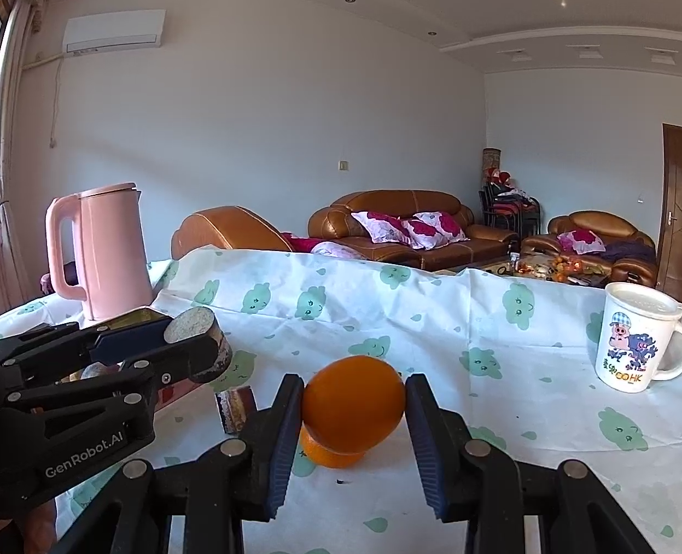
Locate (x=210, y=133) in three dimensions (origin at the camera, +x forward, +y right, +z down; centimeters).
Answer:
(230.8, -101.3, -112.2)

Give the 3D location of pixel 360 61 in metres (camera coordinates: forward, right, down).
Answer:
(2.904, 0.174, -2.196)

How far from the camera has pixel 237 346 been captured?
0.378m

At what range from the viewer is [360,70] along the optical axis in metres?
2.942

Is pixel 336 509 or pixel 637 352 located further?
pixel 637 352

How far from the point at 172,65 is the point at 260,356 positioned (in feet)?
8.726

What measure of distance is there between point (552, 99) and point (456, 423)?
4904 millimetres

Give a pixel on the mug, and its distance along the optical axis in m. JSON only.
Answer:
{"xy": [634, 339], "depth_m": 0.228}

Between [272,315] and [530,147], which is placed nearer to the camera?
[272,315]

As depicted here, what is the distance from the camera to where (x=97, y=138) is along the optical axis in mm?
1790

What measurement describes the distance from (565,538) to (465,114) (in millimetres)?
4801

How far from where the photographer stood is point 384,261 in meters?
2.292

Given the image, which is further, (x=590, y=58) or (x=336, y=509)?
(x=590, y=58)

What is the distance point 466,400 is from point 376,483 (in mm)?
116

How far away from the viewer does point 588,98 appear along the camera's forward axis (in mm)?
2918

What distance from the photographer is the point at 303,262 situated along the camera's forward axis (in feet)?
1.729

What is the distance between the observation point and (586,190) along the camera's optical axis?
3.253 m

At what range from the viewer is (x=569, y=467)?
5.3 centimetres
